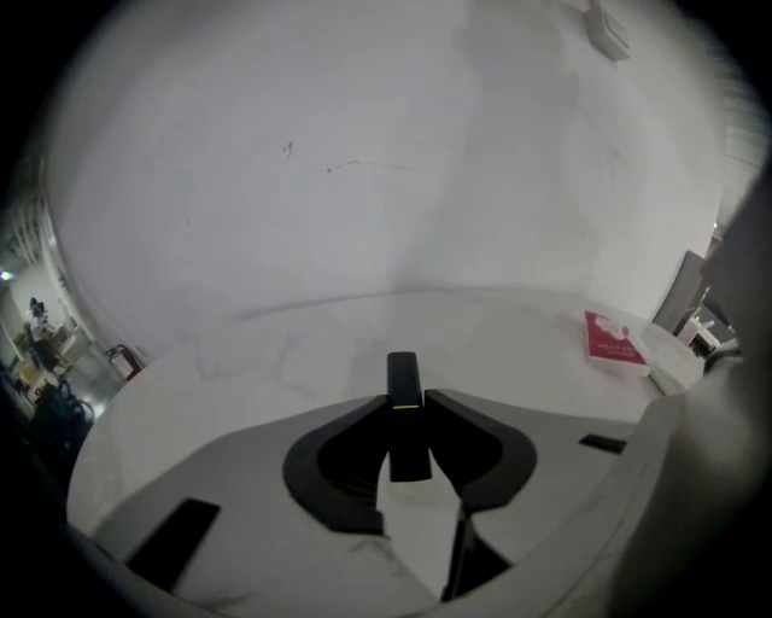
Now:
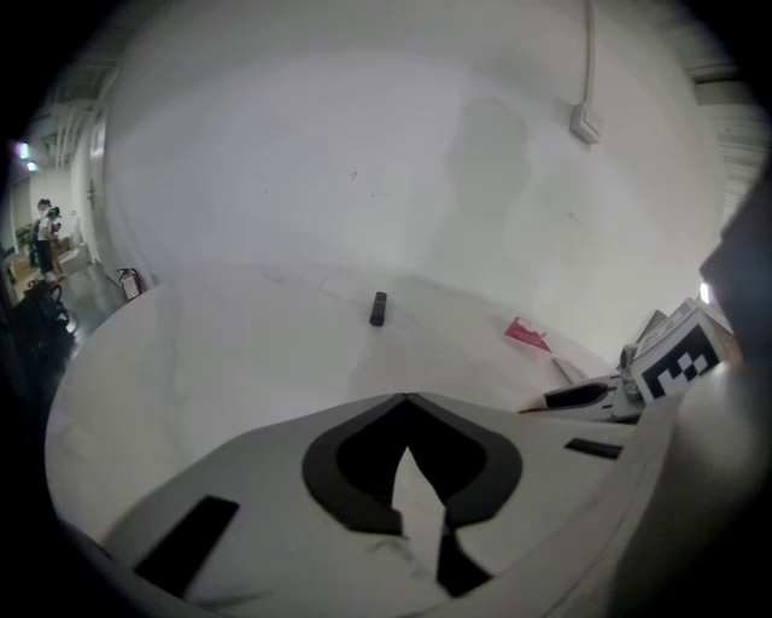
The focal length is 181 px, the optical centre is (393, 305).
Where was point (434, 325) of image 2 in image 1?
[507, 390]
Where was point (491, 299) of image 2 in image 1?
[543, 287]
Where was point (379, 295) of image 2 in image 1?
[393, 365]
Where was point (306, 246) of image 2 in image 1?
[257, 280]
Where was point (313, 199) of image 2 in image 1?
[239, 206]
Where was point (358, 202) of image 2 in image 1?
[310, 184]
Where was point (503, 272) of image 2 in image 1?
[557, 245]
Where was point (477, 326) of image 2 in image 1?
[556, 354]
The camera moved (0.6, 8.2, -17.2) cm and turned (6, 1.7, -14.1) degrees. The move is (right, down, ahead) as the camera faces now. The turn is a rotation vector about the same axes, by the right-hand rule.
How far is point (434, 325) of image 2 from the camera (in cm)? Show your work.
In image 1: (507, 390)
Lens distortion: too large to triangulate
Depth by eye ≈ 30.8 cm
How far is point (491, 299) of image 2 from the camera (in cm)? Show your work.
In image 1: (543, 287)
Lens distortion: too large to triangulate
Depth by eye ≈ 47.5 cm
